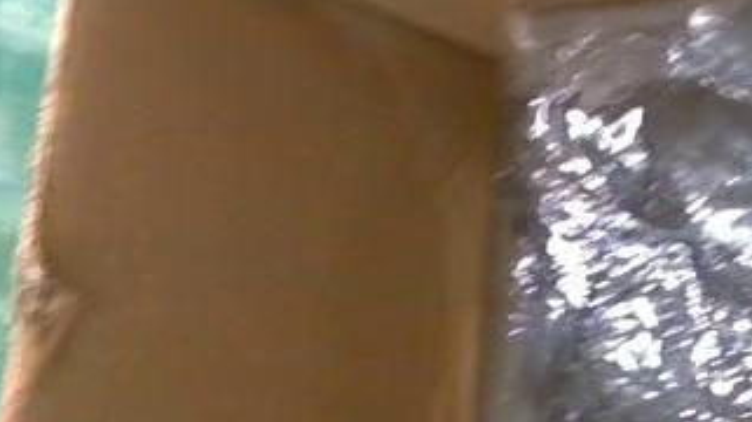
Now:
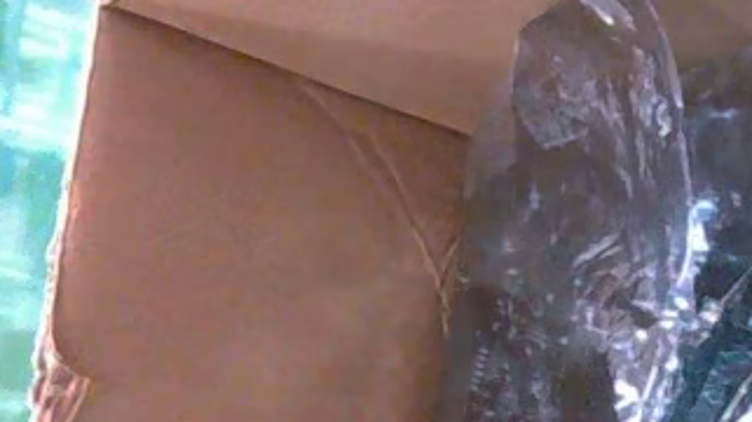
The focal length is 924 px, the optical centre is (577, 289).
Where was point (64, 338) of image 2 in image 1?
[49, 251]
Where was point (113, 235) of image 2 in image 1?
[103, 142]
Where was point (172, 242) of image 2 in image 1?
[166, 152]
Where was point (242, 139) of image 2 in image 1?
[242, 44]
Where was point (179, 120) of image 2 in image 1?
[174, 20]
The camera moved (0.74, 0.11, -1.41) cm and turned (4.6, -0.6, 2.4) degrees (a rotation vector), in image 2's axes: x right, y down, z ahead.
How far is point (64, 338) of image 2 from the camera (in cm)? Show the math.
In image 1: (49, 251)
Lens distortion: small
Without the rotation = (49, 251) rotated by (-4.6, 0.6, -2.4) degrees = (62, 347)
Shift in y = 347 - 338 = 9 px, too small to triangulate
Estimated depth ~ 24.0 cm
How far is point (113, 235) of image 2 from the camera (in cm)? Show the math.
In image 1: (103, 142)
Lens distortion: small
Without the rotation = (103, 142) rotated by (-4.6, 0.6, -2.4) degrees = (115, 237)
Shift in x = 115 - 113 = 2 px, too small to triangulate
Estimated depth ~ 25.0 cm
